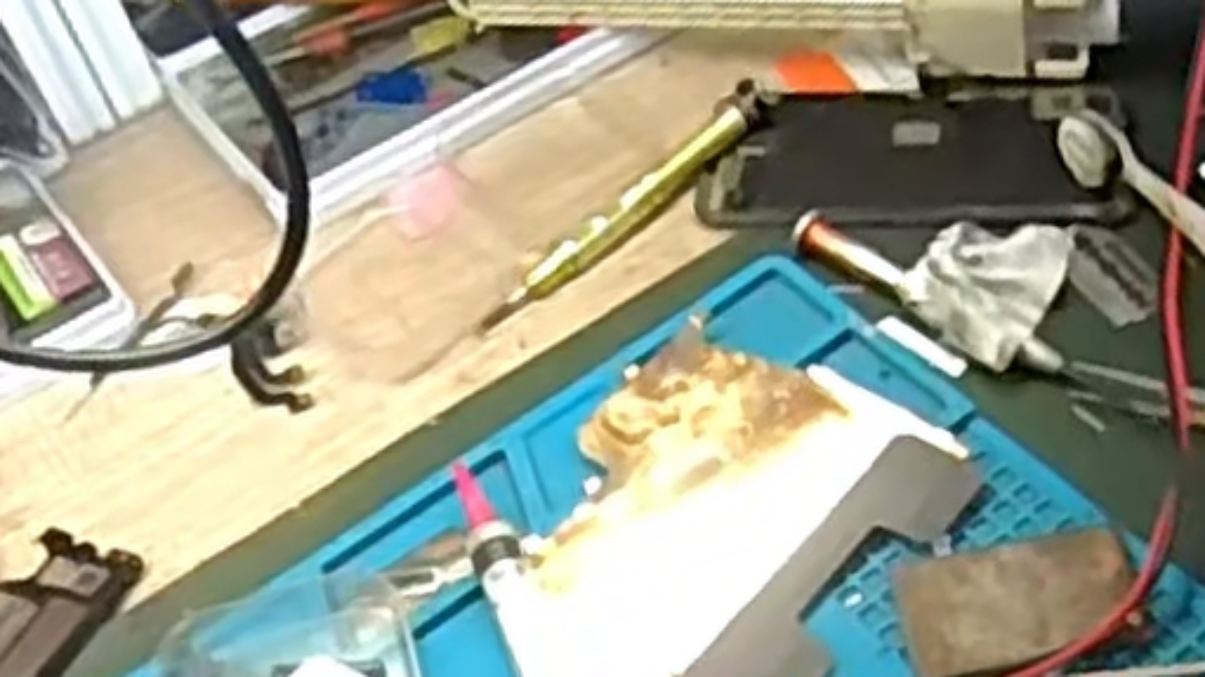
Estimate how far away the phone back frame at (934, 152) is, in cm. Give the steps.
Edges: (696, 208), (1113, 197)
Actual span ~ 13.3 cm
Span in pixels = sqrt((1113 - 696)**2 + (208 - 197)**2) = 417 px
Focal length ~ 1650 px
Distance from the camera = focal length * actual span / span in pixels = 1650 * 13.3 / 417 = 52.6 cm
